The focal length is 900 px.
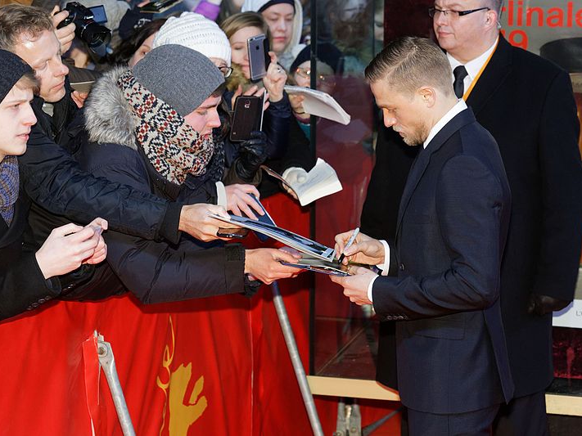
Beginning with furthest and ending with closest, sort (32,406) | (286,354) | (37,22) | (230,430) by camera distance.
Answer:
(286,354) → (230,430) → (37,22) → (32,406)

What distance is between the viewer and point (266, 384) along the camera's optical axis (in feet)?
15.2

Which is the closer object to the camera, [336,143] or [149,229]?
[149,229]

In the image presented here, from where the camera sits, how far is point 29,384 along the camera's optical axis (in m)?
2.59

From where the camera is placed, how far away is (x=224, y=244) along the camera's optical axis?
3.79 meters

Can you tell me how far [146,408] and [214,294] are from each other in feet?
1.60

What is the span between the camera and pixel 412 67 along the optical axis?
2902 millimetres

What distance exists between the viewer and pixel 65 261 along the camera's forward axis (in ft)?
8.44

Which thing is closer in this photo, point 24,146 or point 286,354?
point 24,146

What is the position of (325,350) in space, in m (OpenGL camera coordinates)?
(0.18, -0.71, -4.83)

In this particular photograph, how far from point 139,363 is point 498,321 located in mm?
1259

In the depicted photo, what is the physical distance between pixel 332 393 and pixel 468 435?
6.05ft

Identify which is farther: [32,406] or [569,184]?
[569,184]

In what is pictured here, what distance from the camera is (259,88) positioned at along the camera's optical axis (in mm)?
4487

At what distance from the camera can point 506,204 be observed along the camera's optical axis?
9.57ft

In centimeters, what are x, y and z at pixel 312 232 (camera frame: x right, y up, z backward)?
(11, -8, -463)

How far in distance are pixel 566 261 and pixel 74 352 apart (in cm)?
197

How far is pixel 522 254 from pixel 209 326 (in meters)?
1.34

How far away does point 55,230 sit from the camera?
2.62m

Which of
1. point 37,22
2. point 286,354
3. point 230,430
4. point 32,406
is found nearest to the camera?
point 32,406

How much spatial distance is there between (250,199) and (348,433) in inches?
97.6

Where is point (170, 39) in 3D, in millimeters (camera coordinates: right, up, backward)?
(-551, 817, -4117)

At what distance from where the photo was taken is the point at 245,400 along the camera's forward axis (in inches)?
173
